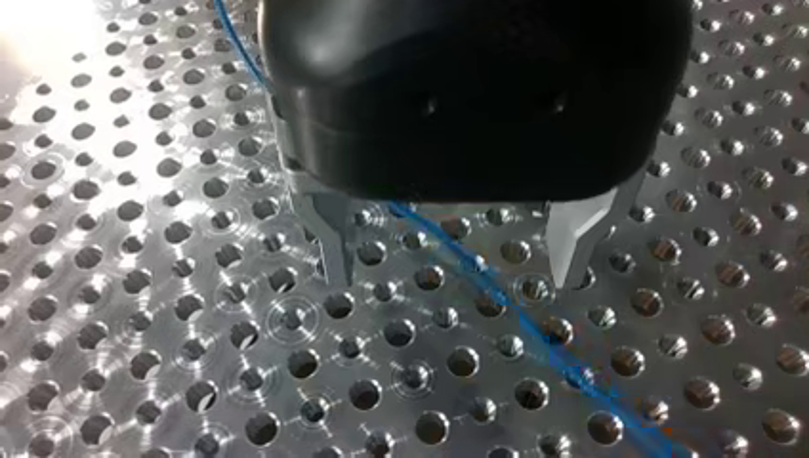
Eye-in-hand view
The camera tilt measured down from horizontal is 57°.
